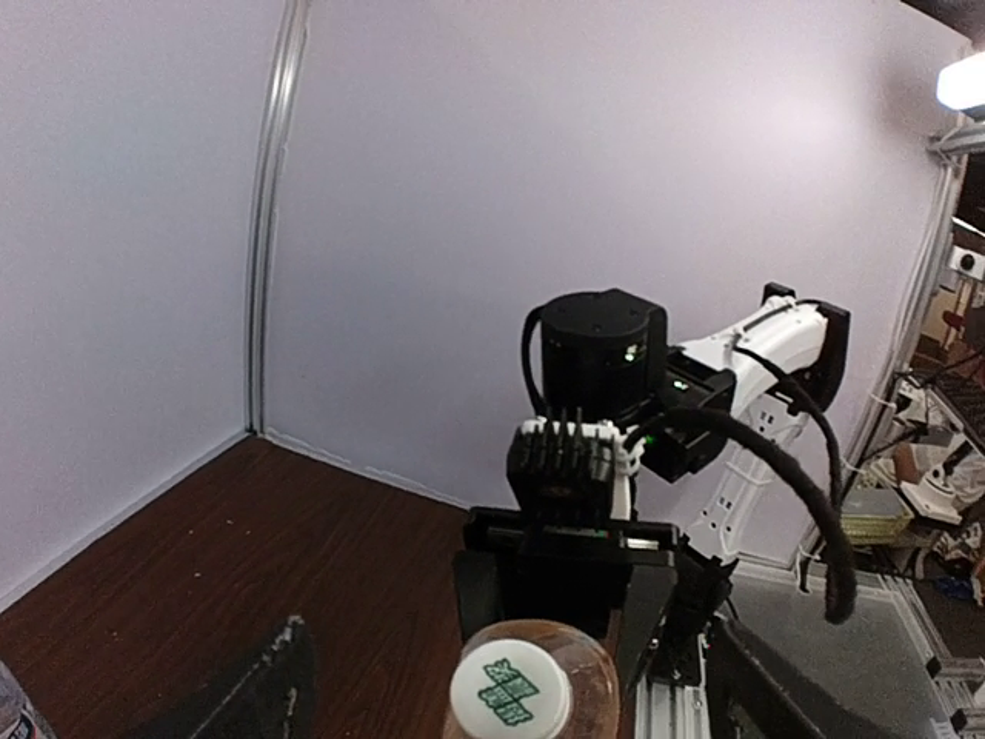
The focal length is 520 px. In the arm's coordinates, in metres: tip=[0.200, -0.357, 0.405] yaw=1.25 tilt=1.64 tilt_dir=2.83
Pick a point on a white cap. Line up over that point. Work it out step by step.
White cap: pixel (511, 692)
Going straight down, the gripper lands at: (494, 716)
Gap right in the picture ≈ 0.003 m
Gap up in the picture ≈ 0.005 m
Picture right, in the arm's axes = (cos(yaw), sin(yaw)) = (cos(1.25), sin(1.25)) = (0.315, 0.949)
Picture up, in the arm's axes = (-sin(yaw), cos(yaw)) = (-0.949, 0.315)
Move = gap right * picture right + gap up * picture up = 0.003 * (0.315, 0.949) + 0.005 * (-0.949, 0.315) = (-0.004, 0.004) m
Goal = tip + move = (0.200, -0.357) + (-0.004, 0.004) = (0.196, -0.353) m
Distance to move = sqrt((-0.004)^2 + 0.004^2) = 0.006 m
Already lined up (within 0.02 m)? 0.006 < 0.02, so yes
